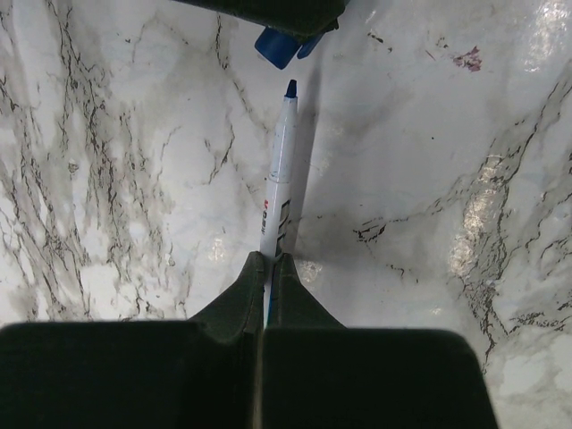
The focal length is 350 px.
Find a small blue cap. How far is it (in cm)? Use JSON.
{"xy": [277, 46], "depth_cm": 9.7}
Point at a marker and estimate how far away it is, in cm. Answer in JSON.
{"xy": [277, 203], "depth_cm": 12.8}
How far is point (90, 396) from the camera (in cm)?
3.0
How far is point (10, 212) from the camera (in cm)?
20.4
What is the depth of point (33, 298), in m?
0.226
